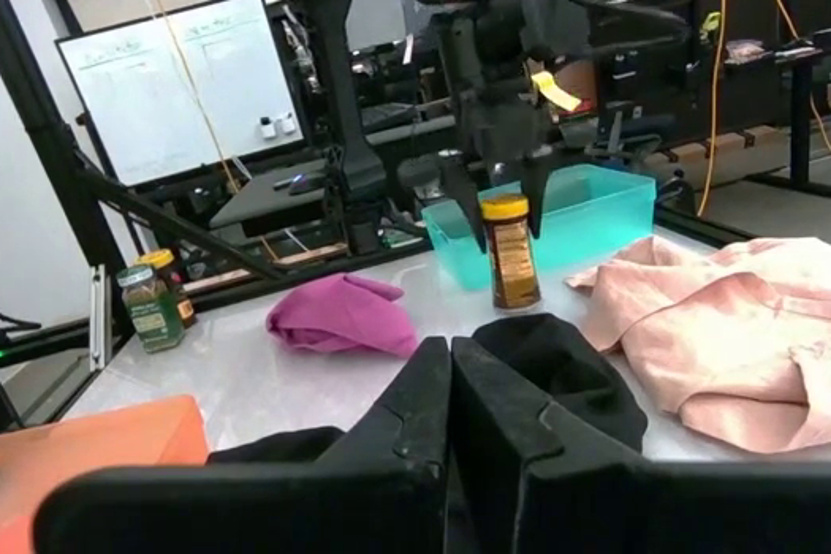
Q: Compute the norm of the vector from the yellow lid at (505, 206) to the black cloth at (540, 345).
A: It comes to 0.178 meters.
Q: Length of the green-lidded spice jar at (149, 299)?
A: About 0.109 meters, I think.
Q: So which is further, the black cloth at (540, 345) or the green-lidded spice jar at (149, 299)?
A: The green-lidded spice jar lies farther out.
